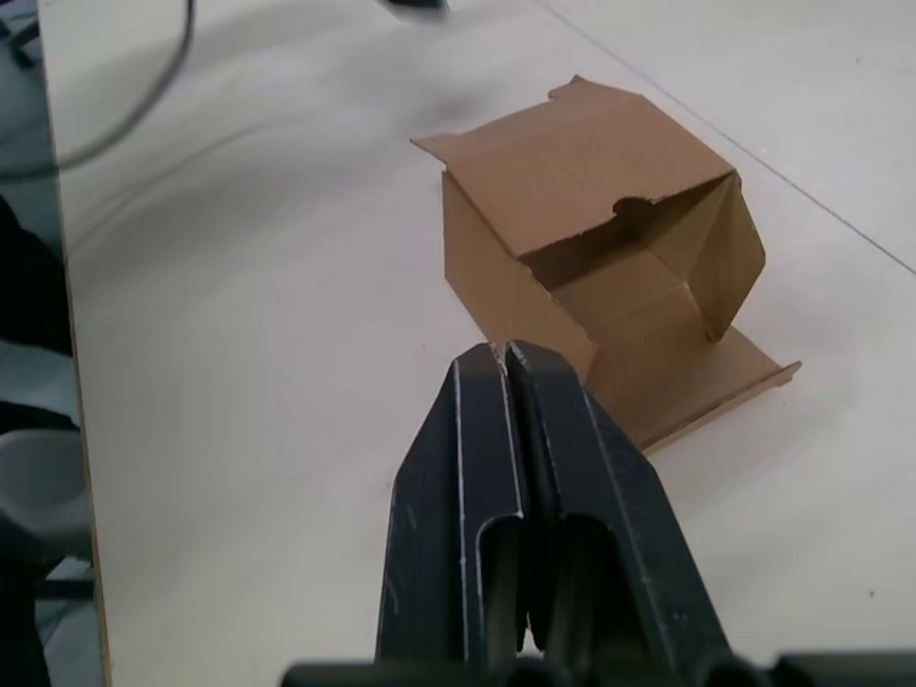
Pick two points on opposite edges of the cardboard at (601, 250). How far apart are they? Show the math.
Real size ≈ 16.7 cm
Opposite edges: (544, 104), (675, 437)
Apparent size = √((675 − 544)² + (437 − 104)²) = 358 px
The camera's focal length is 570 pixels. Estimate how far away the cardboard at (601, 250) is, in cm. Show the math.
Distance = focal length × real size / apparent size = 570 × 16.7 / 358 = 26.6 cm
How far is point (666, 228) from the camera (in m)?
0.275
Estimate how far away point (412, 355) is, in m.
0.264
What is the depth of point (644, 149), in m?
0.242
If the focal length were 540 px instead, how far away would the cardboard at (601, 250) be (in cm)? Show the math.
Distance = focal length × real size / apparent size = 540 × 16.7 / 358 = 25.2 cm
